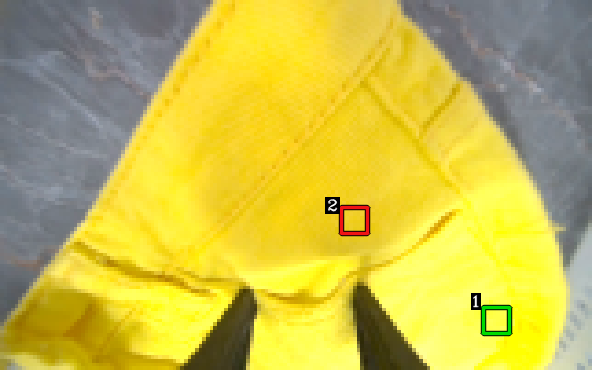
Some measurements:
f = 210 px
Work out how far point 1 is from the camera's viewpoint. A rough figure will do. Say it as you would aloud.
five inches
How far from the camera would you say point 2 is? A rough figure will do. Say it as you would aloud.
three inches
